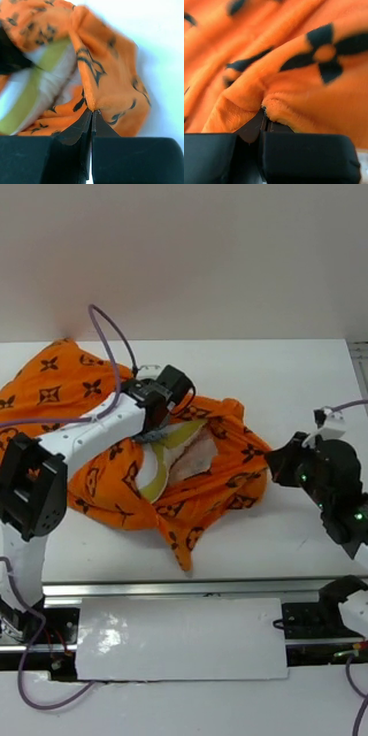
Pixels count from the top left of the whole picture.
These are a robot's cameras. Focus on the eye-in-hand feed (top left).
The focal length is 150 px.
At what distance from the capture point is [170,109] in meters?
0.276

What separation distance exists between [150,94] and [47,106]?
0.224 m

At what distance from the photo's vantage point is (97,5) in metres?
0.431

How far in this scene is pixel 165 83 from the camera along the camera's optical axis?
291 mm

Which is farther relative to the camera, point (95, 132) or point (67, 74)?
point (67, 74)

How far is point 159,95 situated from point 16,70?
291mm

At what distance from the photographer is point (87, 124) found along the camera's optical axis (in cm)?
9.7

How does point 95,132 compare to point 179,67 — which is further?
point 179,67

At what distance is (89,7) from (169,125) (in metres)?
0.390

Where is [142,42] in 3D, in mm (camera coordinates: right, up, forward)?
(115, 112, 336)

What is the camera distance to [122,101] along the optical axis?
17.5 centimetres

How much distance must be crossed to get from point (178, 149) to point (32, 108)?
0.325 metres

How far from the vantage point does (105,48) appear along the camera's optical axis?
0.223m

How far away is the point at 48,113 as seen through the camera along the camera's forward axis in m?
0.328

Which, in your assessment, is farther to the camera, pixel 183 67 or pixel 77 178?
pixel 183 67

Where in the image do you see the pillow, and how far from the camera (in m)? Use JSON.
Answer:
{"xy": [42, 84], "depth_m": 0.331}

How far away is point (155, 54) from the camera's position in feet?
1.034

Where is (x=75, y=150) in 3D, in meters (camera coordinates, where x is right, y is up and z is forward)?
(-0.005, -0.018, 0.045)
